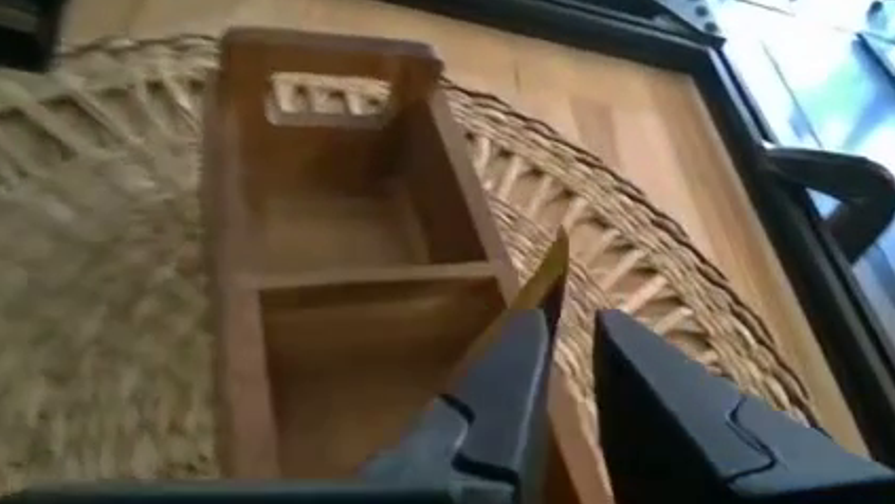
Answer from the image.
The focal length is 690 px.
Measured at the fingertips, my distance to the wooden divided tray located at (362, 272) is 8.7 centimeters.
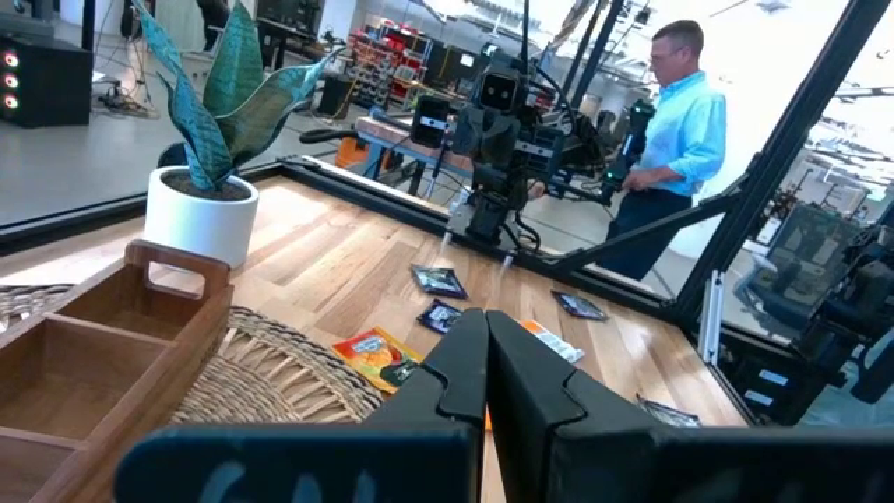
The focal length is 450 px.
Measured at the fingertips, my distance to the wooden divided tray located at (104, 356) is 25.8 centimeters.
